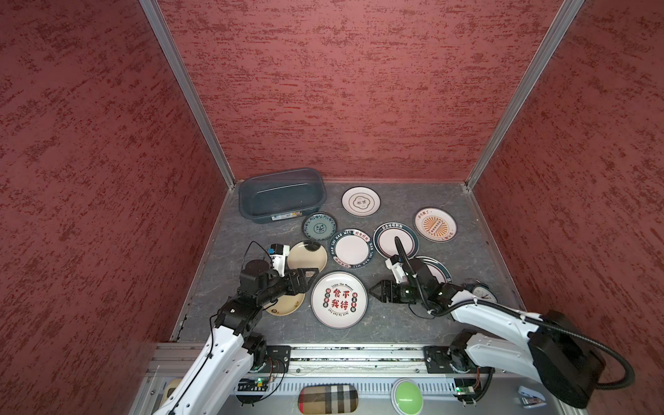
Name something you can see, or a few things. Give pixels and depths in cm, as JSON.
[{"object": "large white plate red characters", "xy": [339, 300], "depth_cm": 86.9}, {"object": "white plate flower outline", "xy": [361, 201], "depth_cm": 116.2}, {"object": "green round button", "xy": [405, 389], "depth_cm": 69.6}, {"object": "blue translucent plastic bin", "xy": [263, 197], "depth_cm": 118.4}, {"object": "white plate green HAO SHI rim", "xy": [349, 248], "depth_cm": 100.4}, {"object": "white blue stapler", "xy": [531, 398], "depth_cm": 68.1}]
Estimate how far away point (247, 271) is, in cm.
59.7
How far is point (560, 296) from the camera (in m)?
0.77
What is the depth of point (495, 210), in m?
1.09
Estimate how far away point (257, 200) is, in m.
1.17
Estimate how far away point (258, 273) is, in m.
0.59
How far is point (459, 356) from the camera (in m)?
0.66
